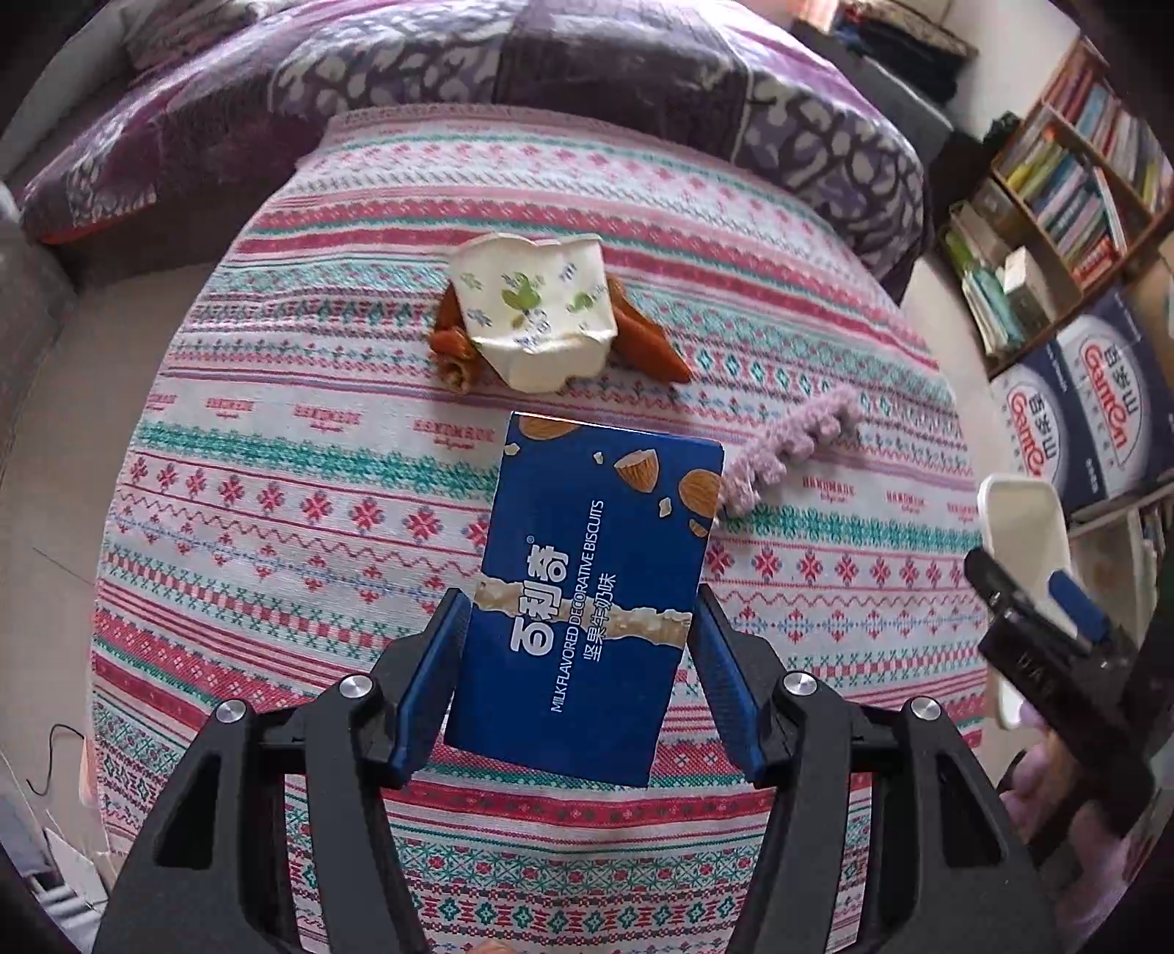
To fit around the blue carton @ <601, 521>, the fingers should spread 2.0 inches.
